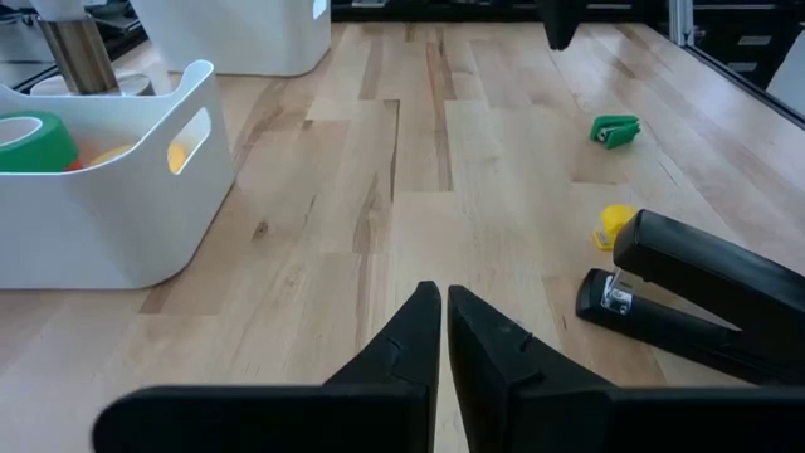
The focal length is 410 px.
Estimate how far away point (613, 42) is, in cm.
55.4
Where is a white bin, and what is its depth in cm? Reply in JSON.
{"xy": [105, 224], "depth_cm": 18.9}
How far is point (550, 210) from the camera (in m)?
0.28
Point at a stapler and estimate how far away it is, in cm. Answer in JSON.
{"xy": [736, 283], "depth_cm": 16.9}
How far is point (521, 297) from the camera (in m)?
0.22
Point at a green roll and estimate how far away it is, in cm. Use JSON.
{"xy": [38, 146], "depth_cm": 24.9}
